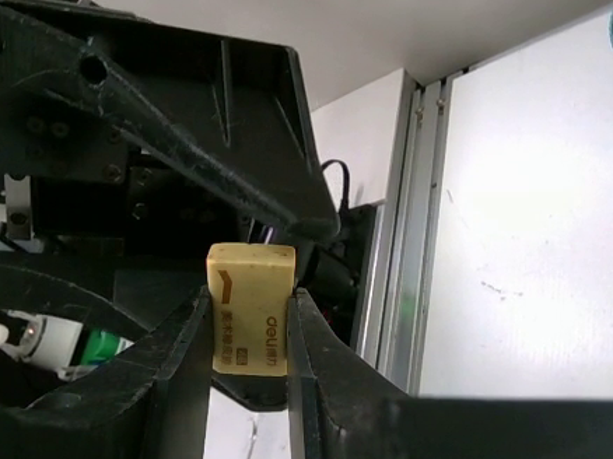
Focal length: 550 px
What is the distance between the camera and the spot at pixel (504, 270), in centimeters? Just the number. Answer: 48.2
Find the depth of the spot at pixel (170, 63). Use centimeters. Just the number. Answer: 17.1
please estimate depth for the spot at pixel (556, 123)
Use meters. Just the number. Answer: 0.511
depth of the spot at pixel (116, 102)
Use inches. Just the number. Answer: 5.9
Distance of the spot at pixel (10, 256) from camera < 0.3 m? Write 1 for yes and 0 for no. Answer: 1
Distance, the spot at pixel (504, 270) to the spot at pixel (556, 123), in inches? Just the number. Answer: 5.8
